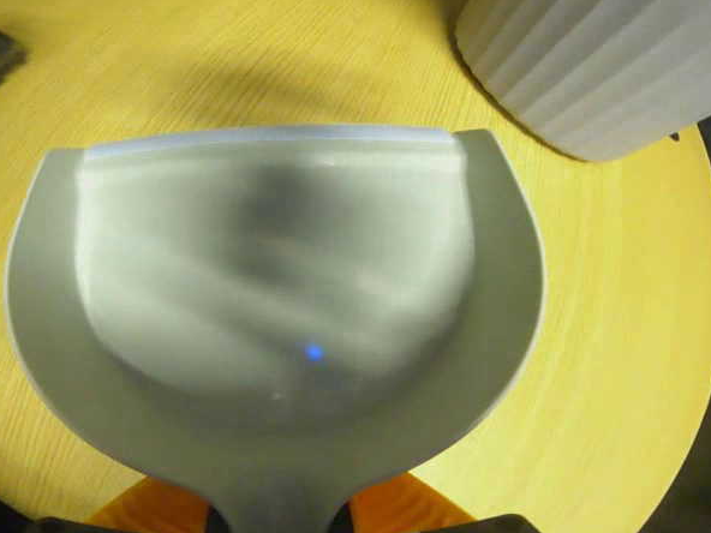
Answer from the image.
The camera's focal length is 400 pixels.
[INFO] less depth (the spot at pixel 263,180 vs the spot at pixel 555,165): the spot at pixel 263,180
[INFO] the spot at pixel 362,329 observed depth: 6.3 in
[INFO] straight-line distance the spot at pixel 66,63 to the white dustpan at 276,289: 8.8 in
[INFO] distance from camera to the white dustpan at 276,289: 6.2 in
